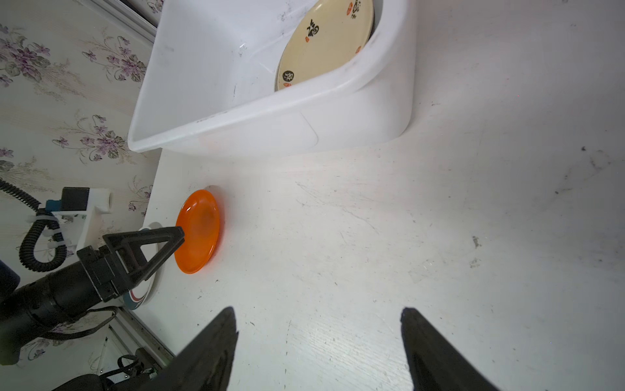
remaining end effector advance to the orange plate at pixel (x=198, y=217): 323 mm
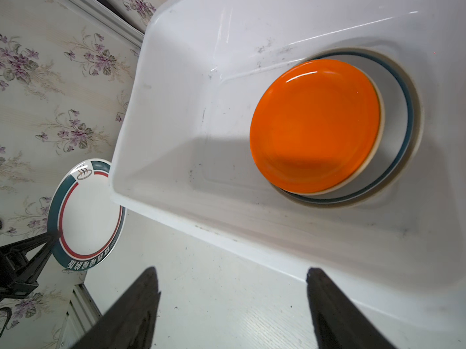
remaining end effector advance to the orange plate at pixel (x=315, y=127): 186 mm
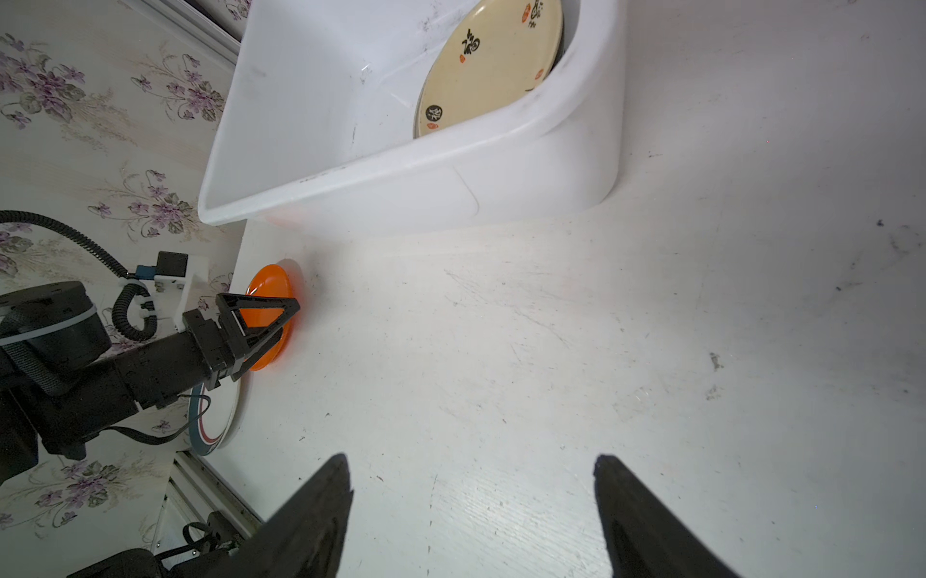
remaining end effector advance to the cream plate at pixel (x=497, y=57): 282 mm
